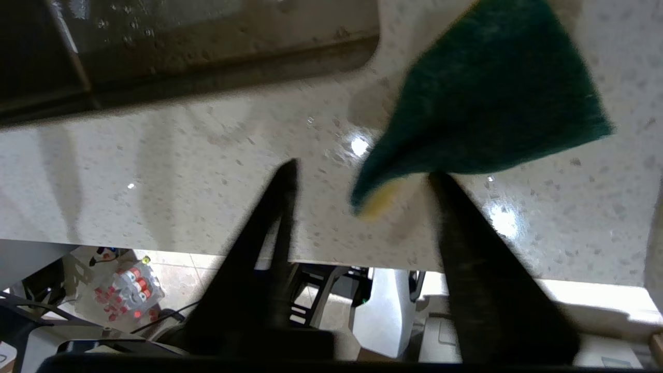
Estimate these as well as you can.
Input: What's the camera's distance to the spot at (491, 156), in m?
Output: I'd estimate 0.135 meters.
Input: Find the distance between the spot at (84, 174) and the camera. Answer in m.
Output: I'd estimate 0.235 meters.
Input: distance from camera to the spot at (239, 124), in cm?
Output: 17.4 centimeters or so.
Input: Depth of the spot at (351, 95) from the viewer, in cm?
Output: Close to 14.8 centimeters.
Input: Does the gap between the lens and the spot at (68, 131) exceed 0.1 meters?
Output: yes
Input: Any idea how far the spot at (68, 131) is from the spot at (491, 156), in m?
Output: About 0.258 meters apart.
